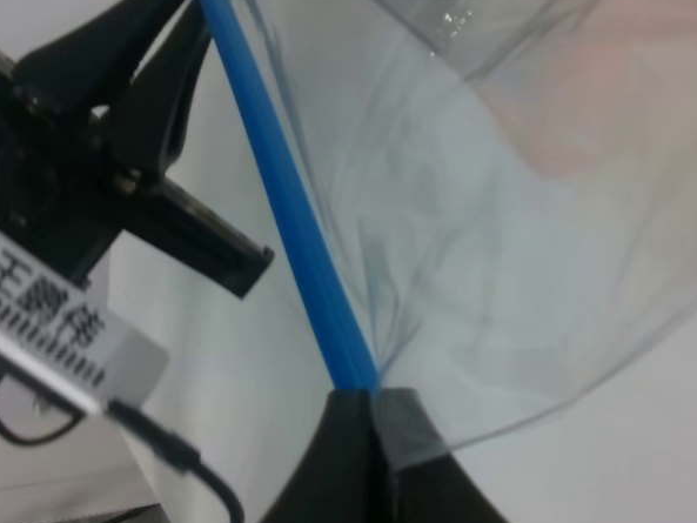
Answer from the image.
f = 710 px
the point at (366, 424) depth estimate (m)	0.102
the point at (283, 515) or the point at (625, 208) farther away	point at (625, 208)
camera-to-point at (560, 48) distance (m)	0.280
